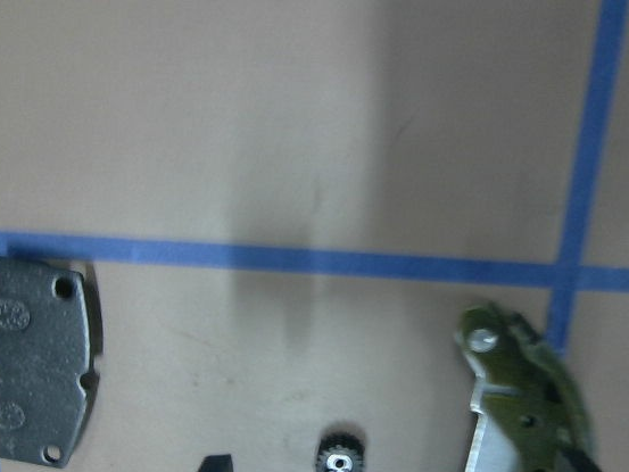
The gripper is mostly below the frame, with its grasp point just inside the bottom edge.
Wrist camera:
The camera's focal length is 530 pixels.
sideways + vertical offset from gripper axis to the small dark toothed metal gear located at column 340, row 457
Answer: Go 18 mm left and 40 mm down.
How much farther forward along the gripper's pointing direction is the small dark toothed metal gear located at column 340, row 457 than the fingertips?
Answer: 88 mm along the approach axis.
